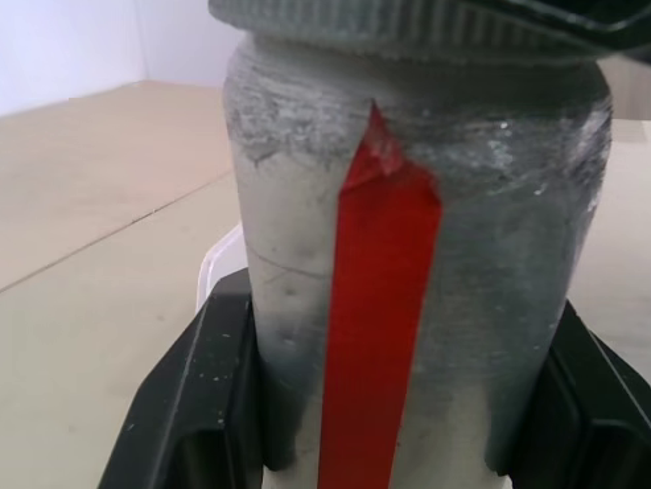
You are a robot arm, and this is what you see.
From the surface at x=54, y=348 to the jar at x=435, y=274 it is 22.5 cm.
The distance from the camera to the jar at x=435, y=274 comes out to 5.4 cm.
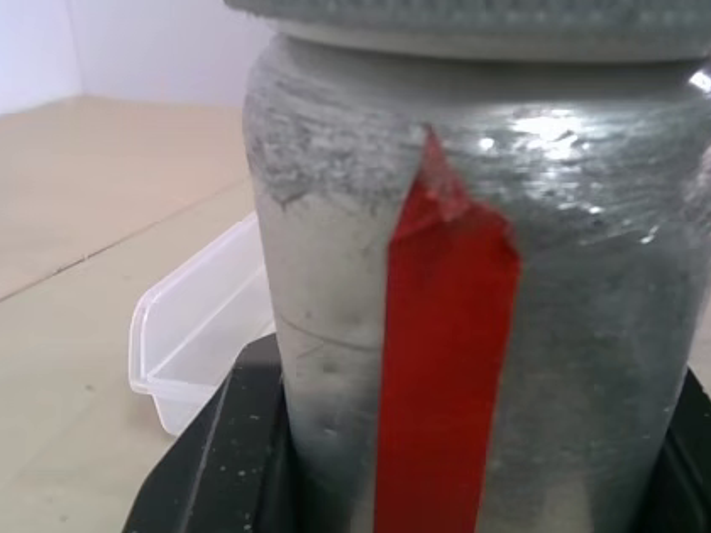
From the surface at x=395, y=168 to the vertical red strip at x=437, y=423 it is 2.2 cm.
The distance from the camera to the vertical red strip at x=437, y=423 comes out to 5.7 cm.
